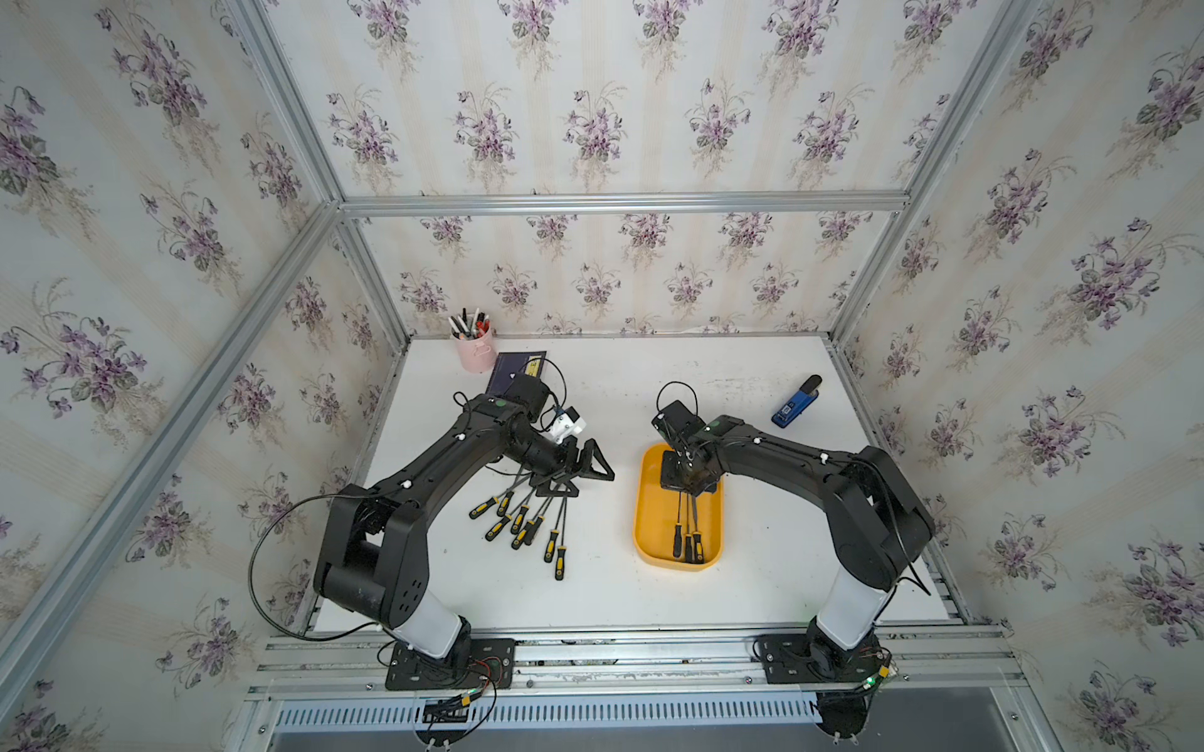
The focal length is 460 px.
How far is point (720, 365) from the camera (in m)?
1.183
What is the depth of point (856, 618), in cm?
58.3
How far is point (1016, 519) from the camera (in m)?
0.762
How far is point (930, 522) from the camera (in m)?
0.498
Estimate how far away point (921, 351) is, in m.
0.984
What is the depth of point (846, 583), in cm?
56.5
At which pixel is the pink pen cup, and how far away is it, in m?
(474, 336), 1.055 m
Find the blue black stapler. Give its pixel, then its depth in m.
(807, 392), 1.050 m
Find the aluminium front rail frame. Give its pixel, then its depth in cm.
(954, 660), 76.6 cm
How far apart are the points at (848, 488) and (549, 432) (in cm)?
46.0
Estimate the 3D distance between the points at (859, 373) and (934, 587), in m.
0.544
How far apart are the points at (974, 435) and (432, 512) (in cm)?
93.8
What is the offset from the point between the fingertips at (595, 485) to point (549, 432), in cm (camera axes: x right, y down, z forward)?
-7.8, -9.6, -1.8
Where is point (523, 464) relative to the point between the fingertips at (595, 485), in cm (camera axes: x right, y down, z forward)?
-11.1, -5.0, -7.2
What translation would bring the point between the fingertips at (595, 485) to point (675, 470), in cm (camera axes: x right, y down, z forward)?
14.3, -2.3, 2.3
